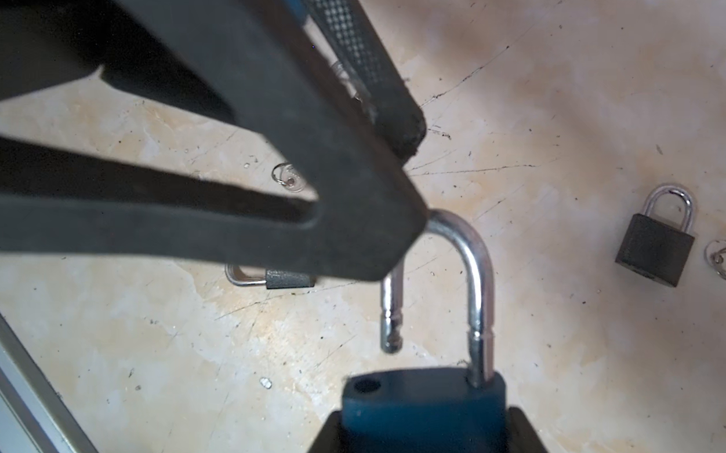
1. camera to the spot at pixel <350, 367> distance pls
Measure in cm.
approximately 24.0cm
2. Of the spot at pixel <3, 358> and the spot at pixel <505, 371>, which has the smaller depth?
the spot at pixel <505, 371>
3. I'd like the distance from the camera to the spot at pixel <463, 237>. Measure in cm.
approximately 8.4cm
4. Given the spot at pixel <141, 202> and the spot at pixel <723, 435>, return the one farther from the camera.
the spot at pixel <723, 435>
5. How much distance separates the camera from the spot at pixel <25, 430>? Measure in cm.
approximately 29.0cm
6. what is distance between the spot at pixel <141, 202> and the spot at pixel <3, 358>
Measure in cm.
approximately 33.0cm
